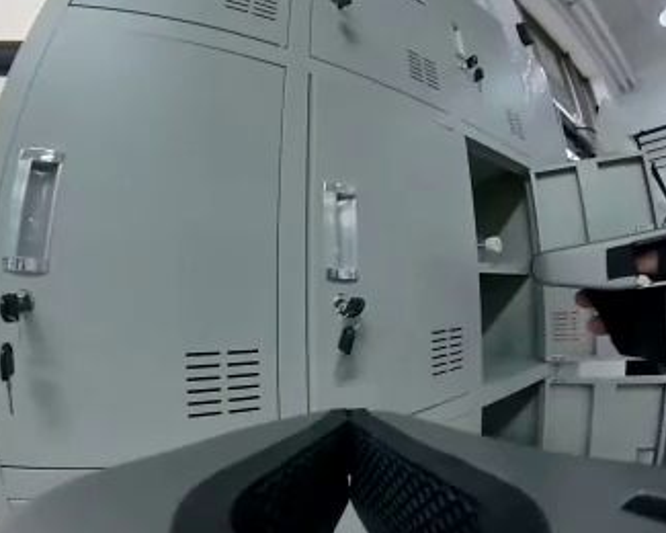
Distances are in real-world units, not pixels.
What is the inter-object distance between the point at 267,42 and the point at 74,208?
0.282m

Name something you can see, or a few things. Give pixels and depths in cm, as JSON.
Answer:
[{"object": "open locker", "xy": [505, 267], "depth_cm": 59.3}]

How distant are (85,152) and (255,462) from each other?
29.2 centimetres

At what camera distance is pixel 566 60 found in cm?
390.5

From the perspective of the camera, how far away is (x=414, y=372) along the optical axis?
1.202 feet

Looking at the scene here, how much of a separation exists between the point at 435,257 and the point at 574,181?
1.436ft

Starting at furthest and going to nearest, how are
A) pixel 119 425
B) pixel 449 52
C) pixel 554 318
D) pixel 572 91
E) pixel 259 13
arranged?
pixel 572 91 → pixel 554 318 → pixel 449 52 → pixel 259 13 → pixel 119 425

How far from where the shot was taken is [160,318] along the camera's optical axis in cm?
24.7

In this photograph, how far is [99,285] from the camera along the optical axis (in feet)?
0.737

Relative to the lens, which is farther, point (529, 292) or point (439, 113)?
point (529, 292)

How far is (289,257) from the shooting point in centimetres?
31.0

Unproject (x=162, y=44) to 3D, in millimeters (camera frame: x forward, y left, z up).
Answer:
(262, 182, 234)

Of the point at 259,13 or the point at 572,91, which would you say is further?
the point at 572,91

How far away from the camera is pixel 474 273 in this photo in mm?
451

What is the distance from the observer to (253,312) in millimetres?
286

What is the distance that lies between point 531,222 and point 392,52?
0.464 metres

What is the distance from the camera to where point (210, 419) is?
25.6cm

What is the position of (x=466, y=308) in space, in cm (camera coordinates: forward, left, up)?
(43.1, -19.6, -6.3)
